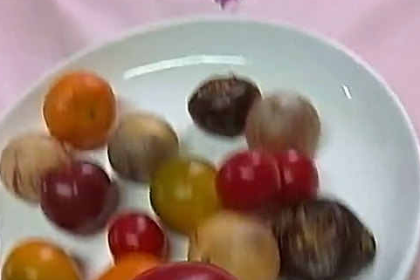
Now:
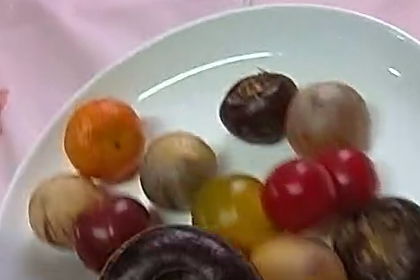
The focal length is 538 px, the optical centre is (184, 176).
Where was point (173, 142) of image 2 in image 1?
[143, 122]
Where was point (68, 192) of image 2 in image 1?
[41, 149]
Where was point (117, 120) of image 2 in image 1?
[96, 94]
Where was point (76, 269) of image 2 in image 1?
[36, 218]
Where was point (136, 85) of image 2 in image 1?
[116, 66]
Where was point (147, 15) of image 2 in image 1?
[135, 6]
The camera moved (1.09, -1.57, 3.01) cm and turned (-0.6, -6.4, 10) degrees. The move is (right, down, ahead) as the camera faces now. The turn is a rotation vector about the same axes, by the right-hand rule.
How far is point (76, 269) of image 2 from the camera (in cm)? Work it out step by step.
Match in image 1: (36, 218)
Lens distortion: too large to triangulate
Estimated depth ≈ 28.8 cm
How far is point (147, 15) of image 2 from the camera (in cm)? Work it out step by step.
Match in image 1: (135, 6)
Lens distortion: too large to triangulate
Estimated depth ≈ 38.3 cm
